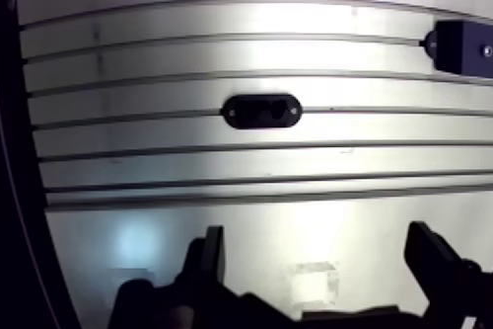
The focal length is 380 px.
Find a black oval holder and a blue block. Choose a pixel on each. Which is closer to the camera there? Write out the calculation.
Black oval holder: pixel (263, 112), depth ~ 47.9 cm
Blue block: pixel (470, 46), depth ~ 40.7 cm
Compare the depths: 40.7 < 47.9
Closer: blue block
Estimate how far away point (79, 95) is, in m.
0.477
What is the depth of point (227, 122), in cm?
49.2
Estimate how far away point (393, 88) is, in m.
0.497
